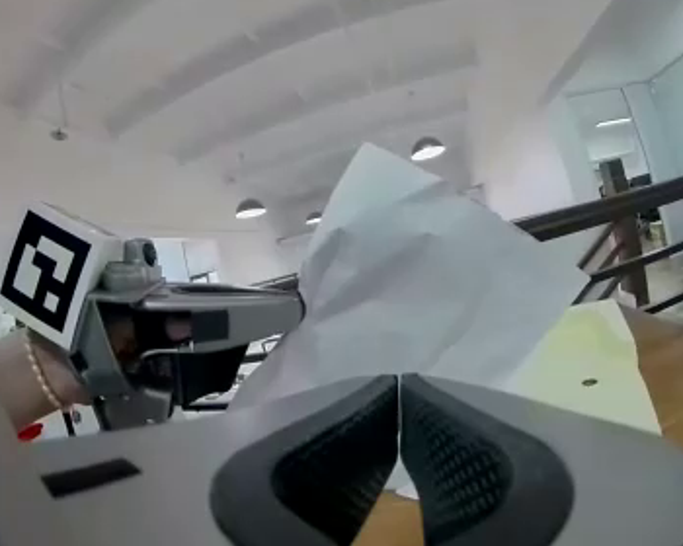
Work out which of the spot at <391, 381> and the spot at <406, 119> is closer to the camera.

The spot at <391, 381>

Work out which of the spot at <410, 121> and the spot at <201, 41> is closer to the camera.

The spot at <201, 41>

Work out which of the spot at <424, 127> and the spot at <471, 0> is closer to the camera.

The spot at <471, 0>

how far away is the spot at <410, 121> from the spot at <424, 127>

0.36 meters

Range to the spot at <332, 2>?

2.40 meters

